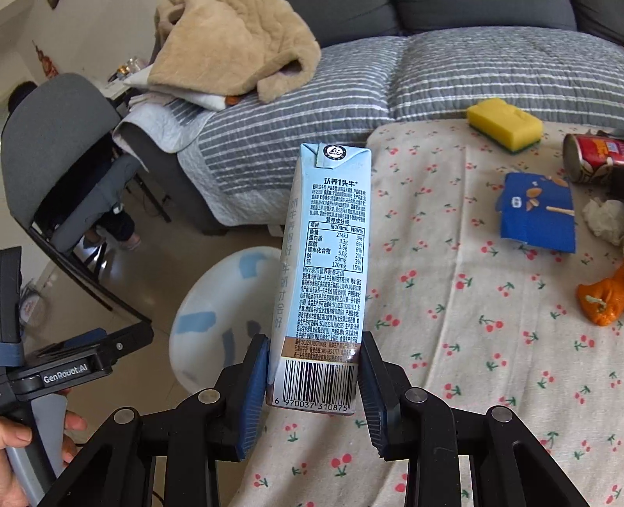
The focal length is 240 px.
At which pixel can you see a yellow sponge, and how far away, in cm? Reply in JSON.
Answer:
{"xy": [504, 122], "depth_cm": 24.2}

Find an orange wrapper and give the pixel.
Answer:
(602, 302)

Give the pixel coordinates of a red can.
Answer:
[592, 158]

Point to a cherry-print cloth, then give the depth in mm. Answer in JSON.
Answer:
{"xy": [467, 312], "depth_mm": 182}

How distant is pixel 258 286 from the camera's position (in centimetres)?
38.2

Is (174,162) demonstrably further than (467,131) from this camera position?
Yes

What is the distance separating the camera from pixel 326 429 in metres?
0.174

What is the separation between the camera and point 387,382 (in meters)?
0.084

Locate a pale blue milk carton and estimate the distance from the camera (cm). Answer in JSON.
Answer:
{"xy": [328, 253], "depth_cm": 11.5}

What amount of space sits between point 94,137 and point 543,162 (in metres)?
0.973

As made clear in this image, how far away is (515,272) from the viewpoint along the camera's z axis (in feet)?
0.593

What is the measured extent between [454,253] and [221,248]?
0.816 meters

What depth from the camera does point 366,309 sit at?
22.5 cm

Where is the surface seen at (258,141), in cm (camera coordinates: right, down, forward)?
(-10.6, -23.7, 52.2)

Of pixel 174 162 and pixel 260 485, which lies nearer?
pixel 260 485

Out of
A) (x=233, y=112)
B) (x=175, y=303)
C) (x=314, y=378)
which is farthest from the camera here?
(x=175, y=303)

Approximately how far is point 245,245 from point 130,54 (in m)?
1.627

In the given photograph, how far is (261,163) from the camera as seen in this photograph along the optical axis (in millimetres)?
561

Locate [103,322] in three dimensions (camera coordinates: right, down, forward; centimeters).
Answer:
(-86.8, 25.0, 94.2)

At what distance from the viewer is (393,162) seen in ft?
1.060

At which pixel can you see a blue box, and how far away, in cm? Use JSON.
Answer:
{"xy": [538, 212], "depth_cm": 18.0}

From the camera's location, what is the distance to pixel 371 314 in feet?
0.721

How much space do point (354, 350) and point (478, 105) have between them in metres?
0.343
